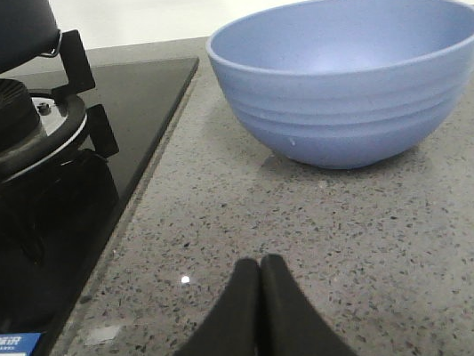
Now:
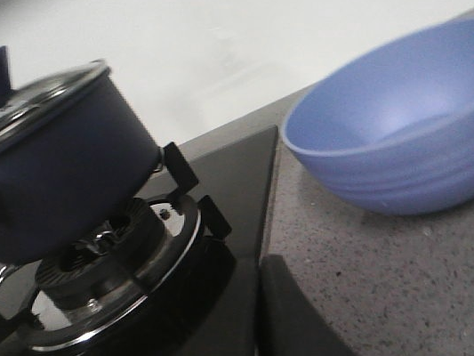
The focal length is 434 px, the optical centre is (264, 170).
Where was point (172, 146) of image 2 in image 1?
[74, 33]
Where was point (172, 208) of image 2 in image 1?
[56, 105]
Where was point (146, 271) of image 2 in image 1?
[3, 158]
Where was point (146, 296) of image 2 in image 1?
out of view
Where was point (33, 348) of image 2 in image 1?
out of view
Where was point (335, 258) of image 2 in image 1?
[225, 191]
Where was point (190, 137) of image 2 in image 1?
[99, 46]
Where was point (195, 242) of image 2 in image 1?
[71, 144]
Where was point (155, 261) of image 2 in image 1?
[17, 151]
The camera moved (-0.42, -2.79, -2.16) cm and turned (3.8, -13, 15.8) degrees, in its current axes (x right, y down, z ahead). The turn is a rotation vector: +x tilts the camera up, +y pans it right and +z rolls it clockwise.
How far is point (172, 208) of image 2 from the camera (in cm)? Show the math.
Same point in image 1: (56, 105)
Lens distortion: small
Without the rotation = (56, 105) rotated by (-3.8, 13, -15.8) degrees = (161, 179)
Disparity in y = 179 - 208 = -29 px
Pixels from centre = 179 - 170 = 9 px
Depth = (focal length · move down - pixels from centre · move ahead) / disparity = (434 · (-2.79) - 9 · (-2.16)) / (-29) = (-1210.86 - (-19.44)) / (-29) = -1191.42 / (-29) = 41.1 cm
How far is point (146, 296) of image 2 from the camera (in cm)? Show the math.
Same point in image 1: out of view, so can't triangulate
Depth by eye ≈ 31.8 cm
